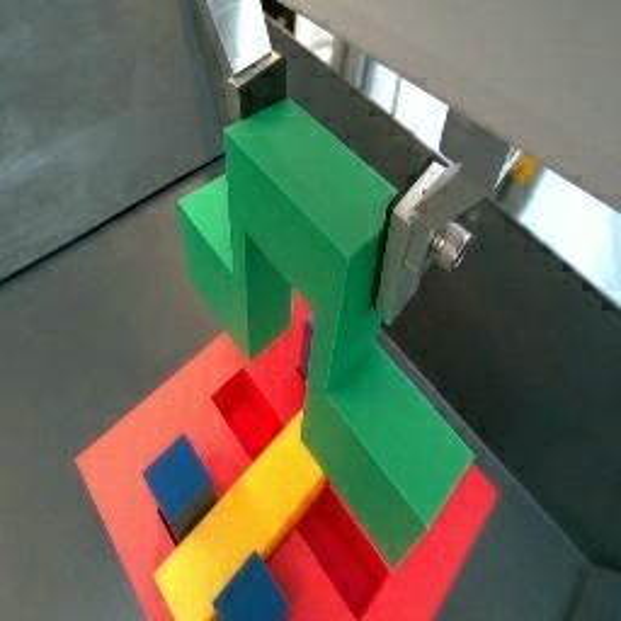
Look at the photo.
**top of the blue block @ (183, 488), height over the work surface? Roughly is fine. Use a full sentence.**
The top of the blue block @ (183, 488) is 4in above the work surface.

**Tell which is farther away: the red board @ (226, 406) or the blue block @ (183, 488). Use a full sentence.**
Comparing how far the red board @ (226, 406) and the blue block @ (183, 488) are from the camera, the farther is the red board.

